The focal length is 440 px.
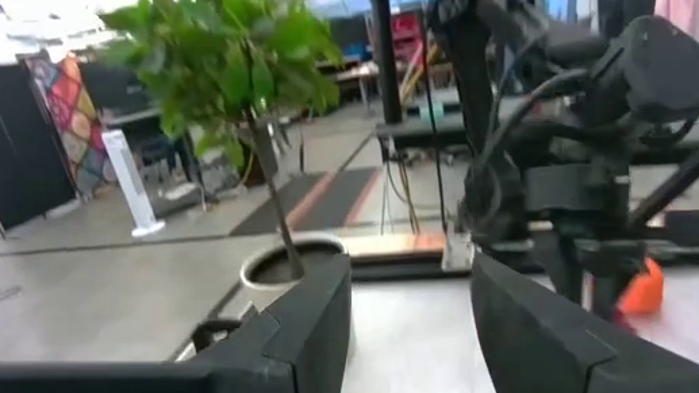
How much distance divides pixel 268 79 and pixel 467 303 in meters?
0.398

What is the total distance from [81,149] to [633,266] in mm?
5613

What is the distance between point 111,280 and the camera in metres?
3.021

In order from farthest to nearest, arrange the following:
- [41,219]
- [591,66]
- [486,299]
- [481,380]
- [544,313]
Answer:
[41,219]
[481,380]
[591,66]
[486,299]
[544,313]

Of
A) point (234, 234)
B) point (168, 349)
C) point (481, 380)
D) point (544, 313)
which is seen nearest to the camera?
point (544, 313)

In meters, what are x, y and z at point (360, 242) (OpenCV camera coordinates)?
(0.021, 0.087, 0.829)

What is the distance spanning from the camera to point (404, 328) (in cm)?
57.7

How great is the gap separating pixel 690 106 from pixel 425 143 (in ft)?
2.731

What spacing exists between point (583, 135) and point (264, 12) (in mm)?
292

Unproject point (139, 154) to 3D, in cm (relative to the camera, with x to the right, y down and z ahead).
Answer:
(-182.5, -36.6, 391.5)

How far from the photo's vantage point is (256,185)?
4409 mm

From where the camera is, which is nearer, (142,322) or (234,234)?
(142,322)

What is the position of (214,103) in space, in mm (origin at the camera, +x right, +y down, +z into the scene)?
(-133, -92, 440)

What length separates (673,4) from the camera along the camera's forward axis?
3.323 m

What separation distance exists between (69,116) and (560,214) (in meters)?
5.564

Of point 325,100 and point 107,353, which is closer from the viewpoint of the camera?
point 325,100

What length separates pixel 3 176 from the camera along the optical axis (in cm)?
437.6

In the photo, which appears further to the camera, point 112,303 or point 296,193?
point 296,193

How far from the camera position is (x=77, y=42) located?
14.803 ft

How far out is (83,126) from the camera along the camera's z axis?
193.71 inches

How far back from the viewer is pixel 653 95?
0.871ft

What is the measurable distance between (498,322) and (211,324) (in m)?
0.611

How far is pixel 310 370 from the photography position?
0.065 metres
